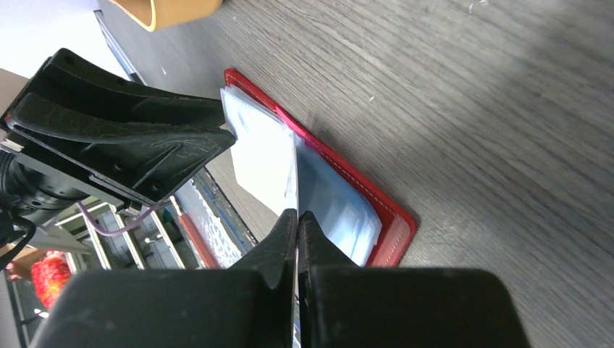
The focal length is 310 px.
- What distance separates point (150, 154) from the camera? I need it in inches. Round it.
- approximately 8 in
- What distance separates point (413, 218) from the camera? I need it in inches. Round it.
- approximately 5 in
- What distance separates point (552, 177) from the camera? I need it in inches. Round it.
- approximately 3 in
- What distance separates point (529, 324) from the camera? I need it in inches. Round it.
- approximately 4 in
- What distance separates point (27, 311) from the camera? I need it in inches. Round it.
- approximately 133 in
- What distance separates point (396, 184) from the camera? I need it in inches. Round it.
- approximately 5 in
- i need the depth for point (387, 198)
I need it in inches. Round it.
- approximately 5 in
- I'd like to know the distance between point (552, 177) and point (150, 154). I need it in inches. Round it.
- approximately 8 in
